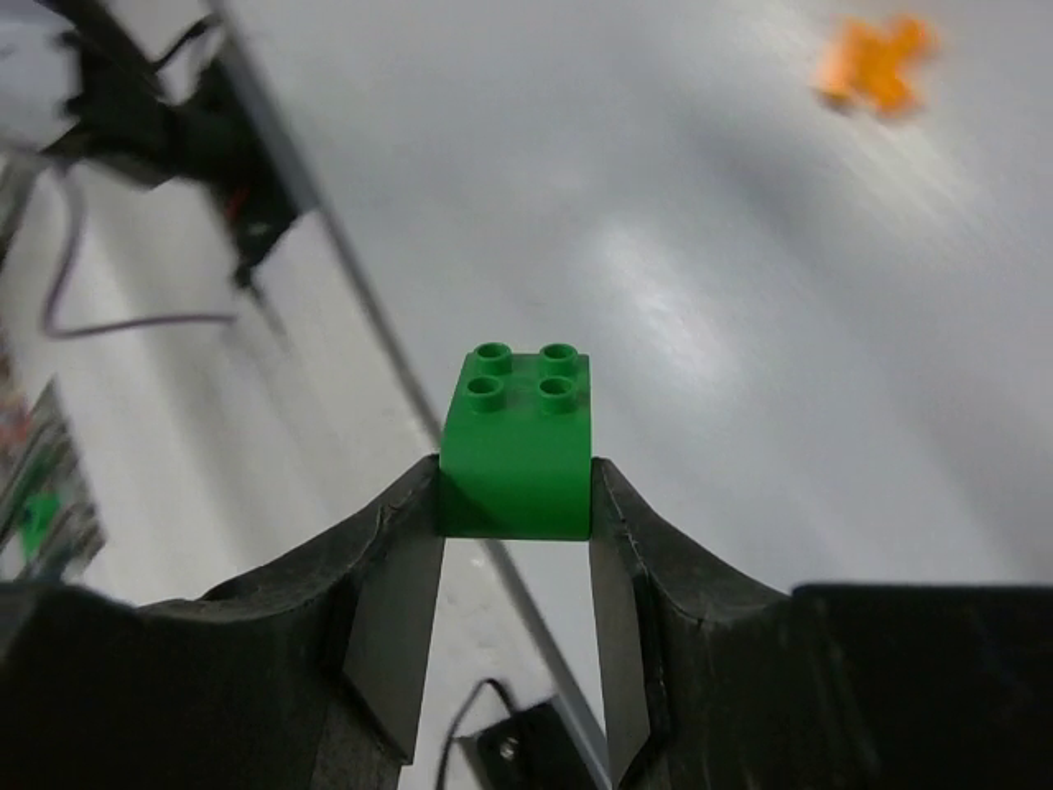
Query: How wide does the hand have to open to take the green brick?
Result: 31 millimetres
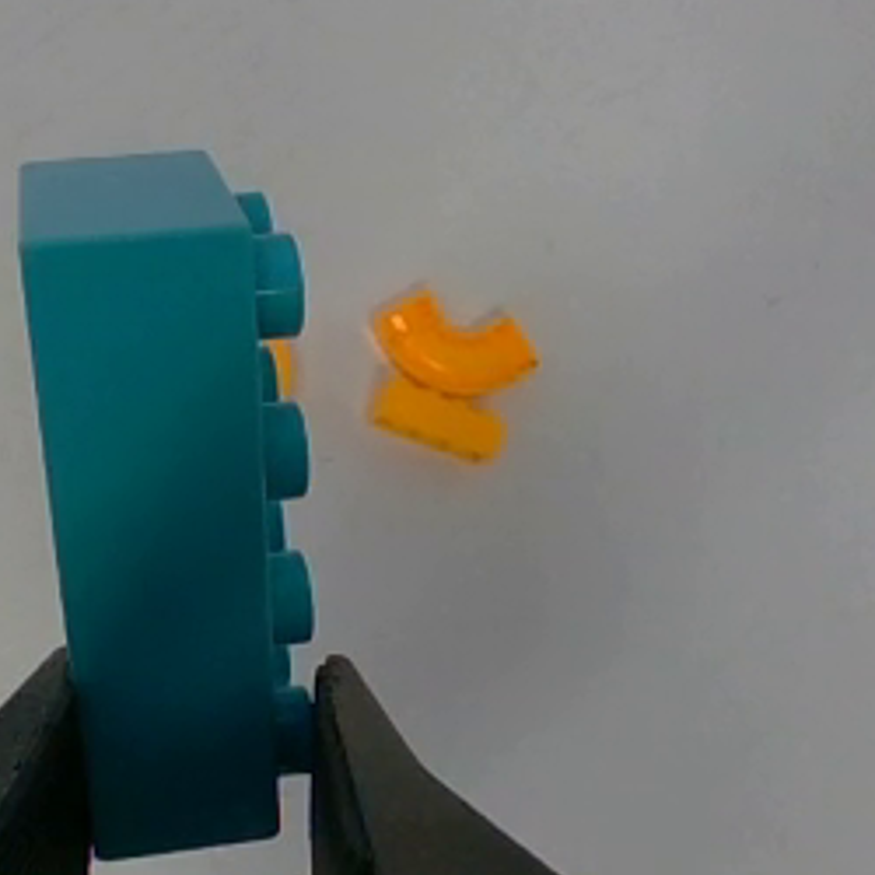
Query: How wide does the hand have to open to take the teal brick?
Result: 24 millimetres
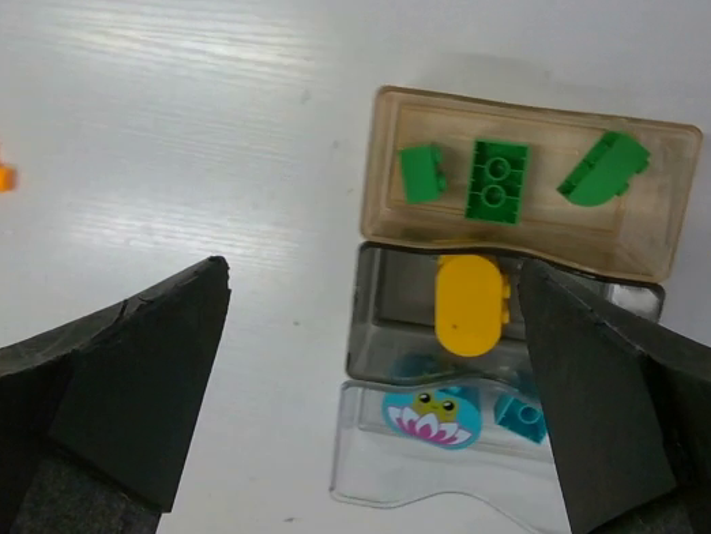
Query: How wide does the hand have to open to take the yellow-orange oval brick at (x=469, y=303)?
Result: 42 millimetres
